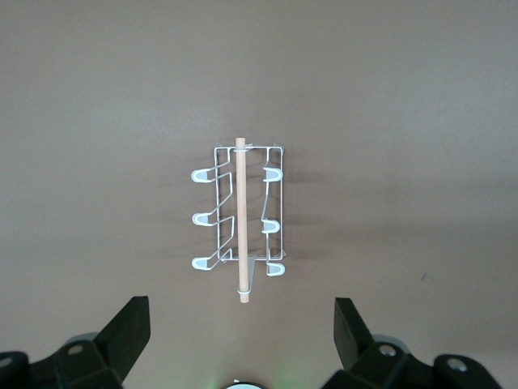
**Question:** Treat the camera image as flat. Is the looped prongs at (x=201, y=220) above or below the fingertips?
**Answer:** Above

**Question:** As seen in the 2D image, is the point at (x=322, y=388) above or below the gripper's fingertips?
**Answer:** Below

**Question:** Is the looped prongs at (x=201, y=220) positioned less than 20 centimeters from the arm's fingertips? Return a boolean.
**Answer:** False

